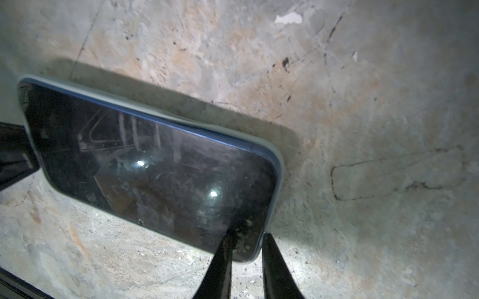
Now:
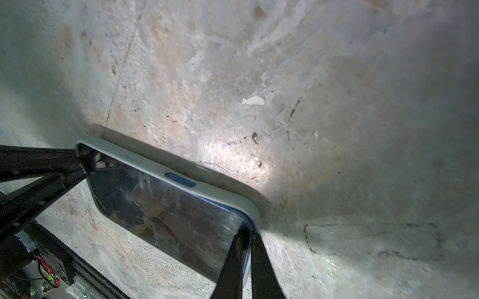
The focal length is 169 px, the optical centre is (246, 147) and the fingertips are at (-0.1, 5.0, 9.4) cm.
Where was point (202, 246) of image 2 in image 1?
[206, 210]
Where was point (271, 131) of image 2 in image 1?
[306, 55]
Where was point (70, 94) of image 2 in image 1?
[22, 17]
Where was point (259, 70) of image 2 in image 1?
out of view
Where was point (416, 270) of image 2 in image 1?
[439, 200]
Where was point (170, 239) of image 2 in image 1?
[162, 208]
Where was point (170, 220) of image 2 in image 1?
[163, 181]
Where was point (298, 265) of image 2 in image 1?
[319, 220]
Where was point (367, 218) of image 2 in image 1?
[399, 149]
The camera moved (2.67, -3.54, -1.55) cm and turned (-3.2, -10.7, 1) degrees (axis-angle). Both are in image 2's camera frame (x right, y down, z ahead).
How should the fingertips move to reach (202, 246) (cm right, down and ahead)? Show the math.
Match in image 1: (206, 210)
Lens distortion: small
Corrected for the turn = (206, 210) rotated by (3.2, 10.7, -1) degrees = (240, 198)
Disparity in y = 198 − 246 = -48 px
Pixels from centre = 198 − 147 = 51 px
Depth = (focal length × move down − pixels from centre × move ahead) / disparity = (169 × (-3.54) − 51 × (-1.55)) / (-48) = (-598.26 − (-79.05)) / (-48) = -519.21 / (-48) = 10.8 cm
Right of the camera ≈ -2.8 cm
Down from the camera ≈ 6.0 cm
From the fingertips = (right, down, depth) − fingertips = (-2.8, 6.0, 10.8) − (-0.1, 5.0, 9.4) = (-2.7, 1.0, 1.4) cm
Between the fingers? maybe
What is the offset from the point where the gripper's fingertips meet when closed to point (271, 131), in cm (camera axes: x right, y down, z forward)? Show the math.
Match in image 1: (306, 55)
Lens distortion: small
Corrected for the turn = (306, 55) rotated by (3.2, 10.7, -1) degrees = (346, 32)
Disparity in y = 32 − 131 = -99 px
Pixels from centre = 32 − 147 = -115 px
Depth = (focal length × move down − pixels from centre × move ahead) / disparity = (169 × (-3.54) − (-115) × (-1.55)) / (-99) = (-598.26 − 178.25) / (-99) = -776.51 / (-99) = 7.8 cm
Right of the camera = (x − centre x) × depth / focal length = (271 − 246) × 7.8 / 169 = 1.2 cm
Down from the camera = (y − centre y) × depth / focal length = (131 − 147) × 7.8 / 169 = -0.7 cm
From the fingertips = (right, down, depth) − fingertips = (1.2, -0.7, 7.8) − (-0.1, 5.0, 9.4) = (1.3, -5.7, -1.6) cm
Between the fingers? no
